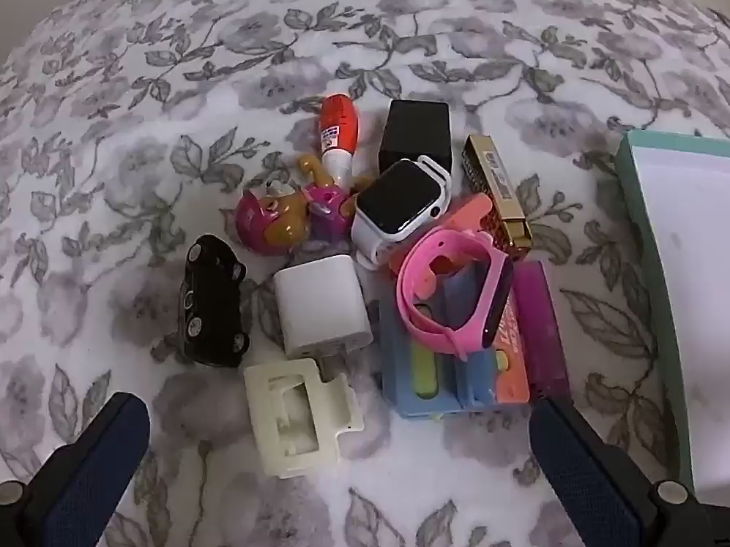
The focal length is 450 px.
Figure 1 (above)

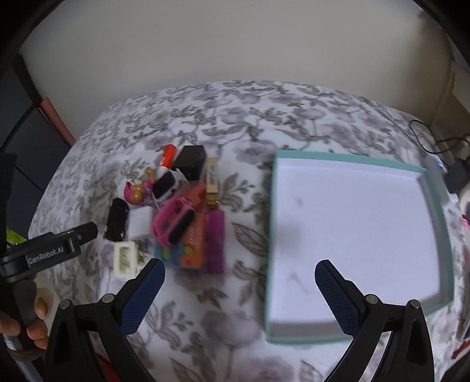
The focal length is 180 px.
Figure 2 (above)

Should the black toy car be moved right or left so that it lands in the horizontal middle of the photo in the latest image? right
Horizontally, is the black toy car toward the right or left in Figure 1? left
